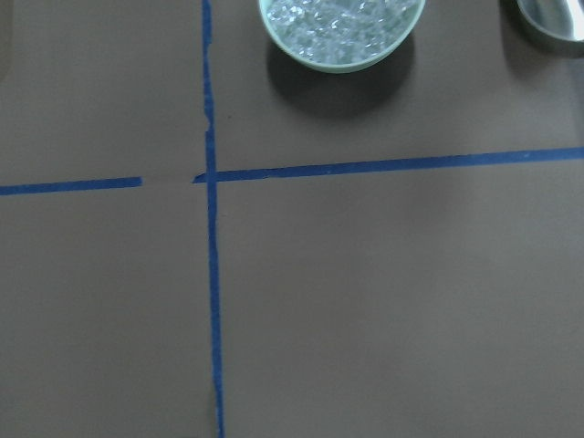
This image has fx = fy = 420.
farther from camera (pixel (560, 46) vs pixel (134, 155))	pixel (134, 155)
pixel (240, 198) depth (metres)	0.40
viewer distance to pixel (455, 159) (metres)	0.37
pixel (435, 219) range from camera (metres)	0.37
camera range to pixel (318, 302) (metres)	0.39
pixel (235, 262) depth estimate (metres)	0.40
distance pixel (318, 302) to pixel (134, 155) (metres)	0.23
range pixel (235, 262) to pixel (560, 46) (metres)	0.33
